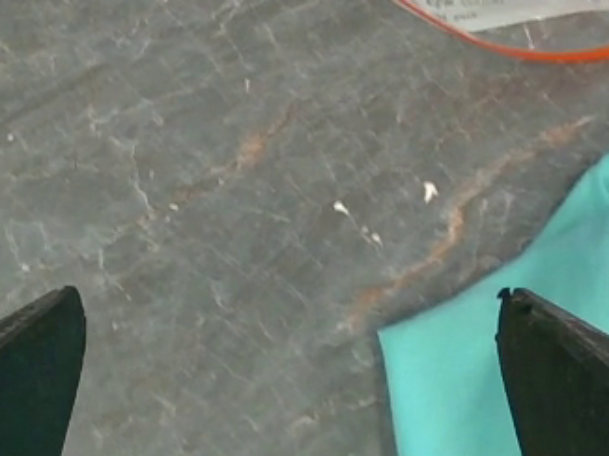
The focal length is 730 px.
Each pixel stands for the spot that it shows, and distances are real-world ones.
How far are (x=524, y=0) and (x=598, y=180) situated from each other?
0.12 meters

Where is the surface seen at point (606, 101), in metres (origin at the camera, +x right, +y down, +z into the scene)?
(0.165, -0.069, 0.398)

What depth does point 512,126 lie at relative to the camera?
1.288ft

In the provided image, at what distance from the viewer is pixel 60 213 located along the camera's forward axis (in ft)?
1.22

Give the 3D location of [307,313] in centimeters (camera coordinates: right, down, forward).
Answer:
(0.1, 4.2, 36.1)

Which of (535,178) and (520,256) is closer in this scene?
(520,256)

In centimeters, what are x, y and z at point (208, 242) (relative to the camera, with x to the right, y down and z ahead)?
(-4.9, 0.7, 37.0)

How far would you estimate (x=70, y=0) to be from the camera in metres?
0.41

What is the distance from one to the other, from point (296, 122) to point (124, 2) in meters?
0.12

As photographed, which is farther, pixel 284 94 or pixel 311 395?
pixel 284 94

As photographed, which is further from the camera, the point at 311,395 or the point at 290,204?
the point at 290,204

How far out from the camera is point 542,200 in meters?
0.38

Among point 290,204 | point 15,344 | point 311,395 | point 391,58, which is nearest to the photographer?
point 15,344

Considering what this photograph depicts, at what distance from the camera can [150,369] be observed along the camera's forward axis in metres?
0.35

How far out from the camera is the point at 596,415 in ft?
0.33

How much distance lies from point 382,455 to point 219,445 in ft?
0.25

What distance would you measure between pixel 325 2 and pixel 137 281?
7.37 inches

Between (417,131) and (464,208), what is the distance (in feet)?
0.16

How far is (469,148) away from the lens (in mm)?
388

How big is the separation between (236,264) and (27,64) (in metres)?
0.16

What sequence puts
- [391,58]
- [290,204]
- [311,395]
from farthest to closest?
[391,58], [290,204], [311,395]

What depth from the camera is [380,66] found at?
40.0 centimetres

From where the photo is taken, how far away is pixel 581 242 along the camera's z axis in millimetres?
328
